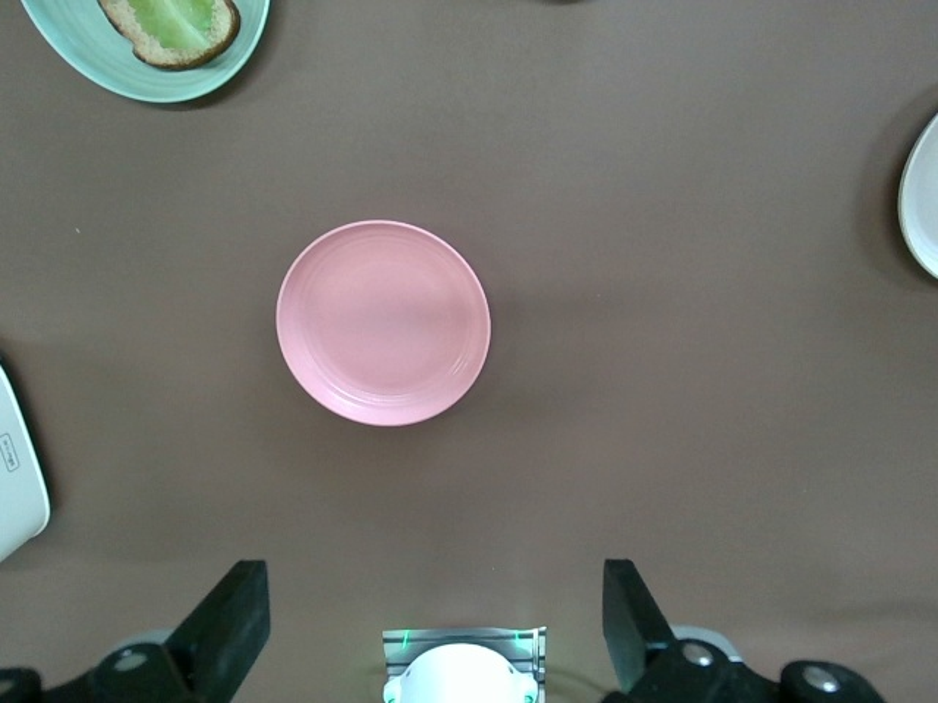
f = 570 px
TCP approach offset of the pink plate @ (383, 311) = 15.3 in
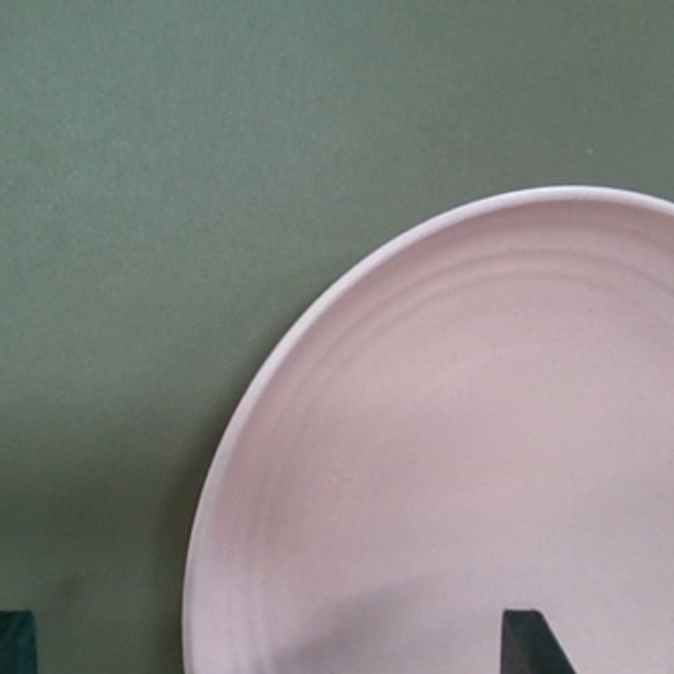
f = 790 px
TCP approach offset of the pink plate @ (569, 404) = 2.3 in
